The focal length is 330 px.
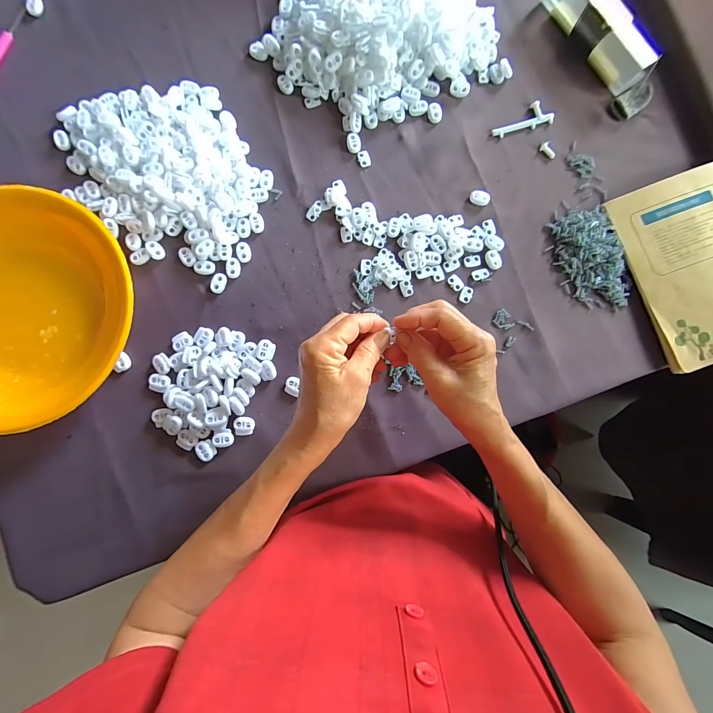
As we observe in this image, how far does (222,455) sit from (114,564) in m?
0.153

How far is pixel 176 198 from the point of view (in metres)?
0.362

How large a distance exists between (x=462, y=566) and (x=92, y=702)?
0.863 ft

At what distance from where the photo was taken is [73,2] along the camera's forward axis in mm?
400

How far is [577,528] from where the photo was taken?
0.277 metres

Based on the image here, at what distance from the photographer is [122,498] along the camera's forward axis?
35.2 cm

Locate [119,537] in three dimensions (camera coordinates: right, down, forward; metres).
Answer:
(-0.248, 0.189, 0.348)

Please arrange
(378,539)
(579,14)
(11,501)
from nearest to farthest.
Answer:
(378,539) < (11,501) < (579,14)

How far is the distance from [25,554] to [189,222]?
0.391m

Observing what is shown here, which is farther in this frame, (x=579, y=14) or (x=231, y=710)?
(x=579, y=14)

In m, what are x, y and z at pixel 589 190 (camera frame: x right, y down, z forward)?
(0.275, -0.196, 0.394)

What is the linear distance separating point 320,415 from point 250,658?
14.2 cm

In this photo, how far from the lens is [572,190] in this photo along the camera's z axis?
15.52 inches

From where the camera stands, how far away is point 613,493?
872 millimetres

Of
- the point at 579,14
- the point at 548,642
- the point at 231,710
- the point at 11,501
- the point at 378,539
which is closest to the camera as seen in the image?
the point at 231,710

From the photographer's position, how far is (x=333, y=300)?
374 millimetres

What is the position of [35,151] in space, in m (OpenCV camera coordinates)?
(-0.370, -0.236, 0.382)

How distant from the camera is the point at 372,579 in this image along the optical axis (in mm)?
259

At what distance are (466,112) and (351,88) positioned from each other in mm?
139

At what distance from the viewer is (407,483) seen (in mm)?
353

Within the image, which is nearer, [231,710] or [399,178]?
[231,710]

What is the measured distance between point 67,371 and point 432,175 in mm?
455
